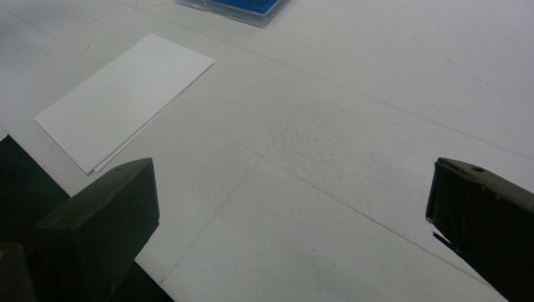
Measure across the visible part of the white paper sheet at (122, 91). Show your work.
Physical size ≈ 14.8 cm
Opposite edges: (63, 147), (173, 44)
Size in the image = √((173 − 63)² + (147 − 44)²) = 151 px
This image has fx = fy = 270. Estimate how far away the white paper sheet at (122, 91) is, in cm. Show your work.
Distance from the camera = focal length × physical size ÷ size in the image = 270 × 14.8 ÷ 151 = 26.5 cm
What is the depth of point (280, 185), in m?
0.194
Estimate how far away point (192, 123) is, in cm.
23.4
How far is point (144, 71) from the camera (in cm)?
28.1
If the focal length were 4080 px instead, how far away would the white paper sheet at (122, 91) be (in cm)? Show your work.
Distance from the camera = focal length × physical size ÷ size in the image = 4080 × 14.8 ÷ 151 = 399.9 cm
